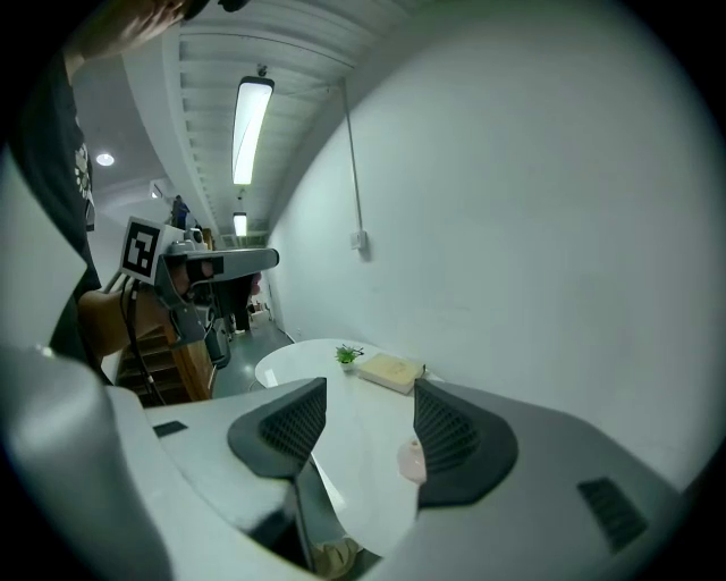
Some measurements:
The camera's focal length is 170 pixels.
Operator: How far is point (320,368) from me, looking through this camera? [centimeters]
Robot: 73.4
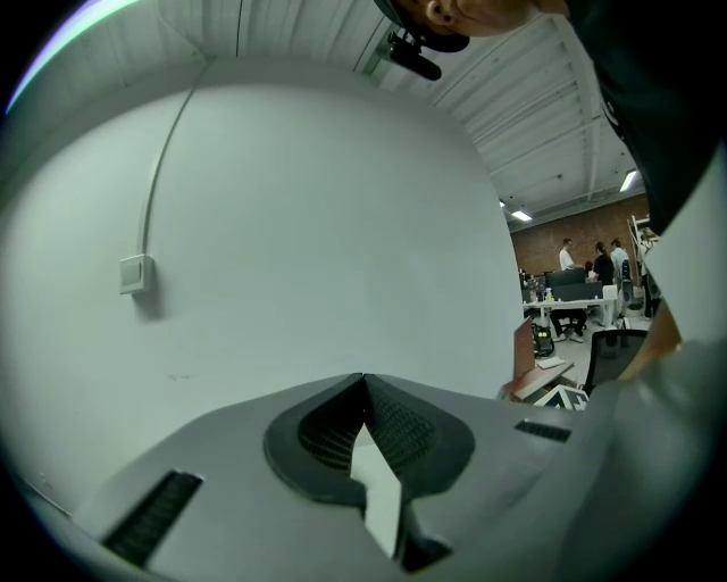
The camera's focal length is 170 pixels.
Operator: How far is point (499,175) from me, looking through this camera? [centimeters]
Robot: 185.4
